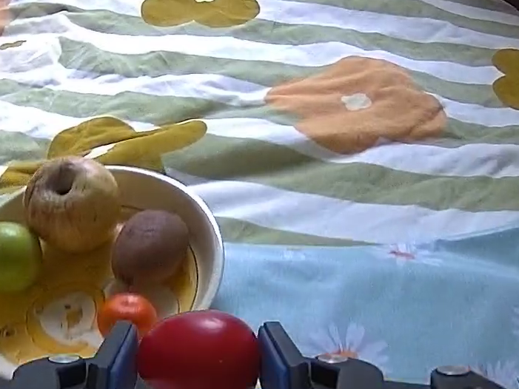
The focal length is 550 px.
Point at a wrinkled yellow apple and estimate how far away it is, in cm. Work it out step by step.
Position in the image: (72, 205)
Endpoints: (23, 192), (119, 215)
Span in pixels = sqrt((119 - 23)**2 + (215 - 192)**2) = 99 px
True span ~ 7.4 cm
Distance from the camera = focal length * true span / span in pixels = 550 * 7.4 / 99 = 41.1 cm
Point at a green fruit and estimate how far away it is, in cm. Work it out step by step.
Position in the image: (6, 256)
Endpoints: (6, 221), (6, 293)
Span in pixels = 293 - 221 = 72 px
True span ~ 5.1 cm
Distance from the camera = focal length * true span / span in pixels = 550 * 5.1 / 72 = 39.0 cm
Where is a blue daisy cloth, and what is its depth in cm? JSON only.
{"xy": [409, 312], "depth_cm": 35.9}
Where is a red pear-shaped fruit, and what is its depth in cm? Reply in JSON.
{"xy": [200, 360], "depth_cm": 12.8}
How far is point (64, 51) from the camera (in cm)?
104.8
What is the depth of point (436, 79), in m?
0.88
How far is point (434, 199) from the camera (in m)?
0.67
